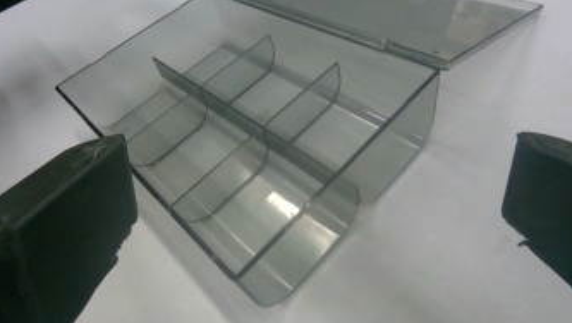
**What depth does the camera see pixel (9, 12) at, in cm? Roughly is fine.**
44

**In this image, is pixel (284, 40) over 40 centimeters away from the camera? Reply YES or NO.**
NO

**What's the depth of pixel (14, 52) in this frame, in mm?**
372

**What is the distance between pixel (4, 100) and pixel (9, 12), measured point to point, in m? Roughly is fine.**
0.19

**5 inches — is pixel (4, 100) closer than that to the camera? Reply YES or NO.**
NO

